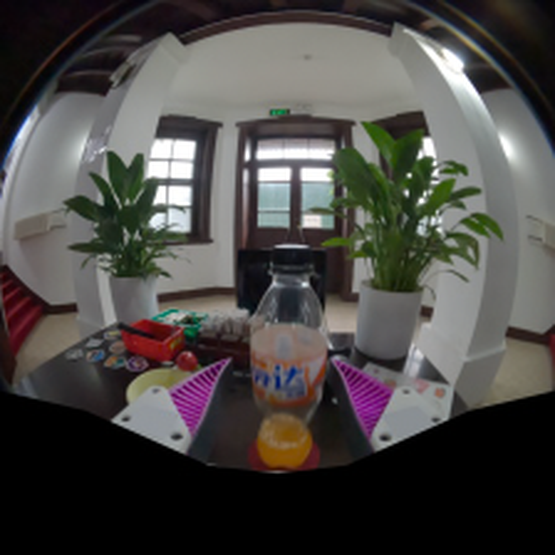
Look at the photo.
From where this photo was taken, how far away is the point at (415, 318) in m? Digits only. 0.41
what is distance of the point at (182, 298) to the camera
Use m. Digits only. 3.12
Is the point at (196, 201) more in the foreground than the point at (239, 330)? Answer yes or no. No
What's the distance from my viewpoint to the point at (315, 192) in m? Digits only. 3.35
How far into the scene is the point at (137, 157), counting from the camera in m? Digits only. 0.40
